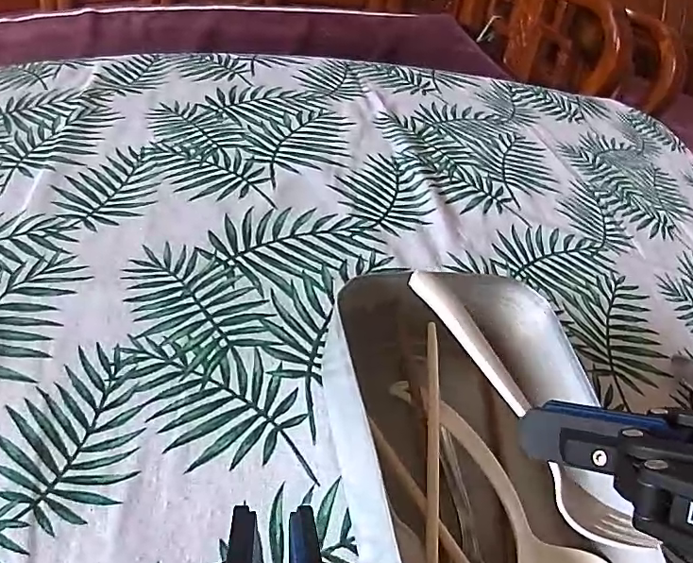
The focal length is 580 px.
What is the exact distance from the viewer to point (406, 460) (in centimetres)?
26.8

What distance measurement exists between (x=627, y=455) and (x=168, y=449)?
19.8 centimetres

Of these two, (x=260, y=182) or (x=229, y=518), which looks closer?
(x=229, y=518)

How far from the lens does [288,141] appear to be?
47.6cm

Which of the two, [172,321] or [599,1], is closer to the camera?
[172,321]

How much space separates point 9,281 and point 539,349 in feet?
1.017

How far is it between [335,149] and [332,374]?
0.860 feet

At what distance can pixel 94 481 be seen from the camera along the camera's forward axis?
23.4 cm

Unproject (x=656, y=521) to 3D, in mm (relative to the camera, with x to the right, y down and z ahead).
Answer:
(84, 59, 129)

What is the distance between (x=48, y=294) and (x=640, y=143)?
0.696 metres

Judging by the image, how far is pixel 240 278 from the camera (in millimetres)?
343

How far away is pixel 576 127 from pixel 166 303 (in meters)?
0.541

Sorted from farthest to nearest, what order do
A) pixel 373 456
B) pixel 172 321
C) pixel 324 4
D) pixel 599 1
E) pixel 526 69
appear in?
pixel 324 4
pixel 526 69
pixel 599 1
pixel 172 321
pixel 373 456

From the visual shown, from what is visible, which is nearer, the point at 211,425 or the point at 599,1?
the point at 211,425

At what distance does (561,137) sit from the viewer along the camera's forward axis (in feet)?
2.006

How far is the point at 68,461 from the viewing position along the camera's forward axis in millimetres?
238

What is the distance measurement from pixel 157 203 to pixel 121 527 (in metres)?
0.234

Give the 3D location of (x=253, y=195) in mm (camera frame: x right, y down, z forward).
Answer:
(-65, -63, 412)

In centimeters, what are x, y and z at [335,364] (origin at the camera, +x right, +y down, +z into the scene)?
(-0.5, 3.7, 25.8)

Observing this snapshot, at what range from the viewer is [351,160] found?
1.551 feet

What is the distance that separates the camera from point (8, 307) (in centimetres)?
29.6

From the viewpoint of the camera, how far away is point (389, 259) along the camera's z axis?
15.23 inches

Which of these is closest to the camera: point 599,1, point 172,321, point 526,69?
point 172,321
